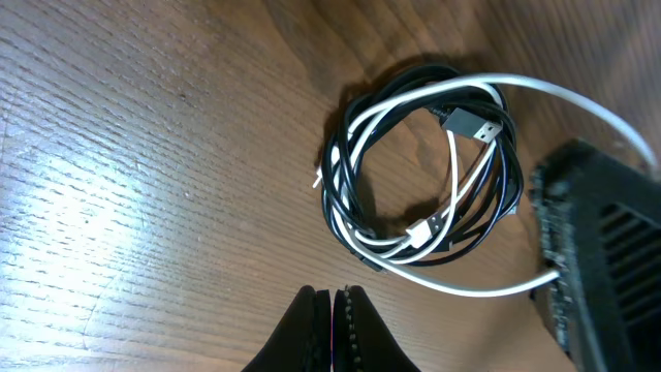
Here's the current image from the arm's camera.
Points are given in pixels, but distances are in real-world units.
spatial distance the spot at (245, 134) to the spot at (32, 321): 13.1 cm
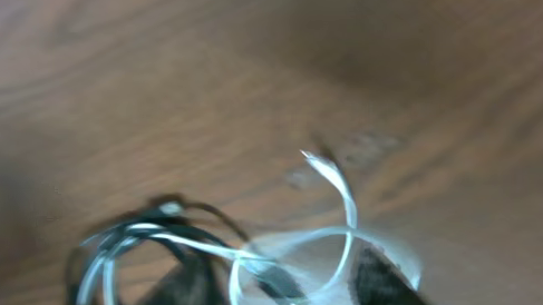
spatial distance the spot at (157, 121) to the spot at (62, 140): 9.3 cm
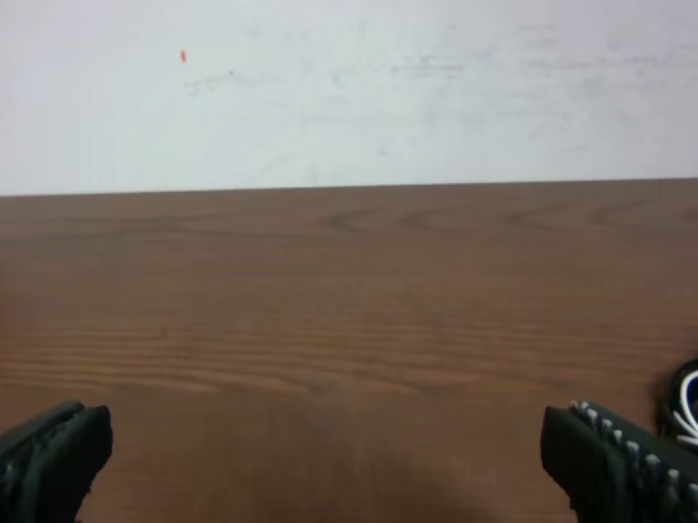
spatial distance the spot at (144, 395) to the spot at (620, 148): 59.2 cm
